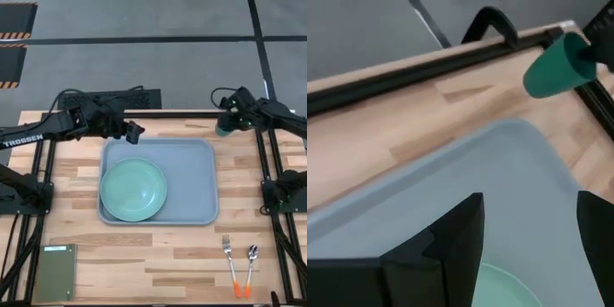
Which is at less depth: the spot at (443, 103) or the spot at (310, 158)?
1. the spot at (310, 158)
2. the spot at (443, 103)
1

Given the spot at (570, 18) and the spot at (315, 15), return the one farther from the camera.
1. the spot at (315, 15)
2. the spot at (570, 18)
2

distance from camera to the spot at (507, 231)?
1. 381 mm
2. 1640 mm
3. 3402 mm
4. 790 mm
1

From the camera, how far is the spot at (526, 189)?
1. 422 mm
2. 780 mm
1

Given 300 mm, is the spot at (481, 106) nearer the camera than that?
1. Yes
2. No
2

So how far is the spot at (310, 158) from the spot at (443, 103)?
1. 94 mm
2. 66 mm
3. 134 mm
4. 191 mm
4

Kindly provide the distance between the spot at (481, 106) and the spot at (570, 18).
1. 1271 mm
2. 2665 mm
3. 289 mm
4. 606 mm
2

